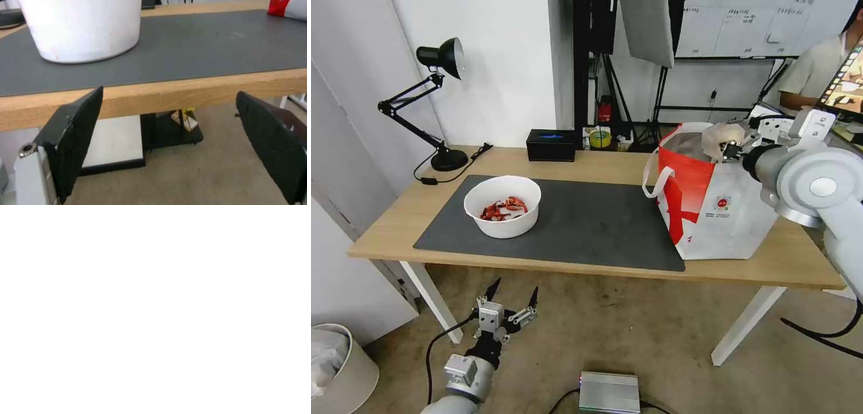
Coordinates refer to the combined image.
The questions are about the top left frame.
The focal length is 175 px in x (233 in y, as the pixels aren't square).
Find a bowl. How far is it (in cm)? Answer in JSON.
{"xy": [79, 17], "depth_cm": 25.1}
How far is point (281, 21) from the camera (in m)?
0.469
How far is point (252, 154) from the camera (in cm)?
127.2
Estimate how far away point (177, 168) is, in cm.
120.0
